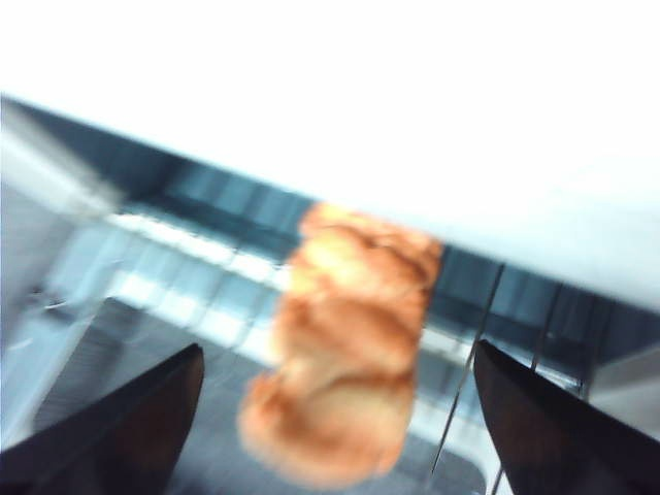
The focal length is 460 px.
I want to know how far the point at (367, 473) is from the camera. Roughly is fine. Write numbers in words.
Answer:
five inches
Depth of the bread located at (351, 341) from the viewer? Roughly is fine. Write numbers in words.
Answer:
six inches
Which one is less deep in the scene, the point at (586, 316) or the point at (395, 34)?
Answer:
the point at (395, 34)
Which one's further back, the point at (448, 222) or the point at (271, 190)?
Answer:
the point at (271, 190)
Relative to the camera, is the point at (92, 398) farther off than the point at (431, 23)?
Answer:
yes
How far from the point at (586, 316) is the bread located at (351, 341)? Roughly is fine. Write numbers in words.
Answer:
six inches
